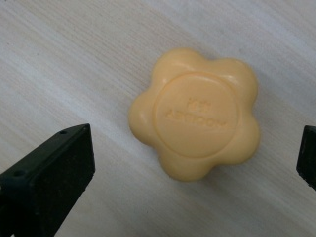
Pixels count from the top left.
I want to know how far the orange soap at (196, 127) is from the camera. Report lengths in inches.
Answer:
From the lens, the orange soap at (196, 127) is about 4 inches away.
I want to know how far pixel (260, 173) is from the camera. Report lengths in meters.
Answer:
The distance from the camera to pixel (260, 173) is 0.13 meters.
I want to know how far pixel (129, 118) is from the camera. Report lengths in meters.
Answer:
From the lens, pixel (129, 118) is about 0.11 meters away.
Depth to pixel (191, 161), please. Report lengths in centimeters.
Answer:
Seen from the camera, pixel (191, 161) lies at a depth of 10 centimeters.
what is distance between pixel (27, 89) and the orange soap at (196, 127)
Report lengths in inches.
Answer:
The straight-line distance between pixel (27, 89) and the orange soap at (196, 127) is 5 inches.
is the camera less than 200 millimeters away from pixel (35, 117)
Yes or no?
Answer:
Yes.
